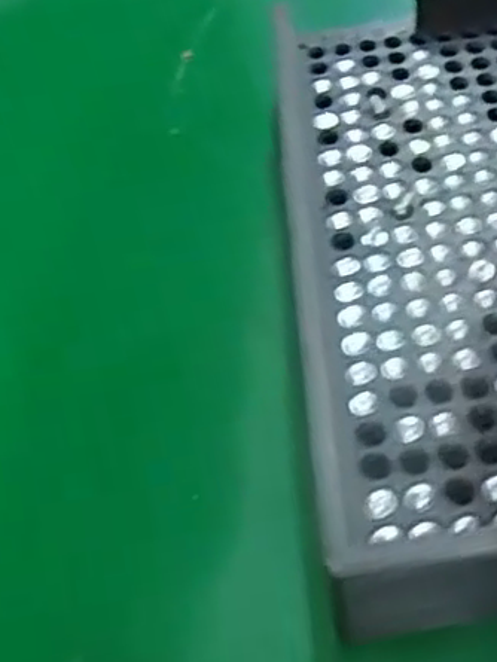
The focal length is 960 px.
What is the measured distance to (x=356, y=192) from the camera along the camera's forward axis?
0.614 ft

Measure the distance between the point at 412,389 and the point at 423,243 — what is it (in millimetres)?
32

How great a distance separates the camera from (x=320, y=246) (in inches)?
7.13

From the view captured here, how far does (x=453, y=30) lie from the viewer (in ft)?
0.702

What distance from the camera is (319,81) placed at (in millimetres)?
210

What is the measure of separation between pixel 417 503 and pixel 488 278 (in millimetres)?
45

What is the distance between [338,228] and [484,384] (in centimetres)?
4.4

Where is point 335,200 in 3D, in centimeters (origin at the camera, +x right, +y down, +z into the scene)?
(1.7, -2.6, 18.7)

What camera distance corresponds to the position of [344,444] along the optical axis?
0.155 metres

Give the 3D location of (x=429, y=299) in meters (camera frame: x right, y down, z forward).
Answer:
(0.032, -0.006, 0.169)

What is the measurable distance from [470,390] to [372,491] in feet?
0.078

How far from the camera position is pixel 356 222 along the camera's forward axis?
0.183m

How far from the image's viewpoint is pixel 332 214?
185 mm

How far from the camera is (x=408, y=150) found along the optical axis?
19.2 cm

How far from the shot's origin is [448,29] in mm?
214

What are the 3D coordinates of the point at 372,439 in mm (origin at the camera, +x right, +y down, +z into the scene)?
(20, 17, 154)

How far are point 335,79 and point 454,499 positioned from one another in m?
0.104
